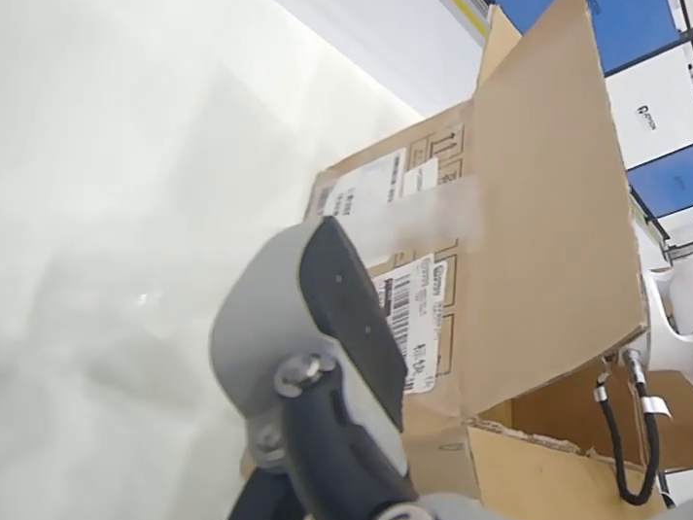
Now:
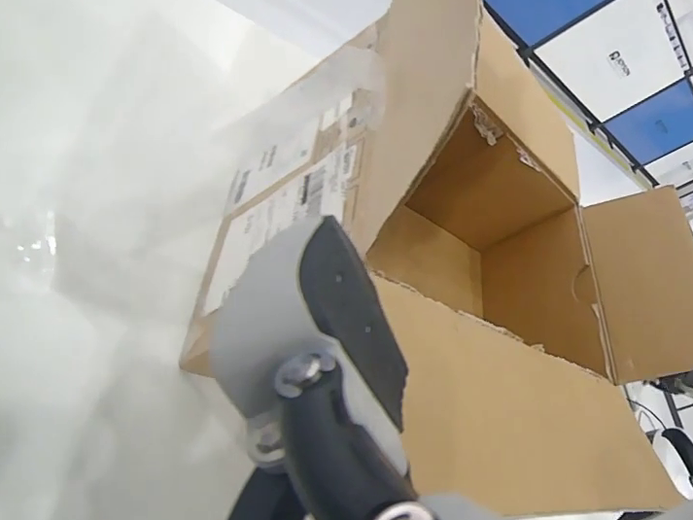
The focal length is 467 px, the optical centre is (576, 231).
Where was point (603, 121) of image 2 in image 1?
[627, 169]
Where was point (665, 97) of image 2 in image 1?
[686, 155]
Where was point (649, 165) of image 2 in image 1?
[663, 219]
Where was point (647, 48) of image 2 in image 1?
[675, 105]
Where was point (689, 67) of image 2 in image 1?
out of view
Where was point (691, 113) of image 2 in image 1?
out of view
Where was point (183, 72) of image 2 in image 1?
[277, 88]
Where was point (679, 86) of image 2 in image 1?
out of view
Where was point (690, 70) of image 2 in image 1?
out of view
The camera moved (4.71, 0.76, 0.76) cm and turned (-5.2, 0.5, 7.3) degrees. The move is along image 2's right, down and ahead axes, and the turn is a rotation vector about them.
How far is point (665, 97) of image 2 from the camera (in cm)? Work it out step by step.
Match in image 1: (686, 155)
Lens distortion: small
Corrected for the turn = (686, 155) rotated by (5.2, -0.5, -7.3) degrees = (670, 98)
Disparity in x = 670 − 665 = 5 px, too small to triangulate
Estimated depth ≈ 449.3 cm
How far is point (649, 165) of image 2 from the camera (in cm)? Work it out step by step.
Match in image 1: (663, 219)
Lens distortion: small
Corrected for the turn = (663, 219) rotated by (5.2, -0.5, -7.3) degrees = (654, 166)
Disparity in x = 654 − 649 = 5 px, too small to triangulate
Estimated depth ≈ 566.6 cm
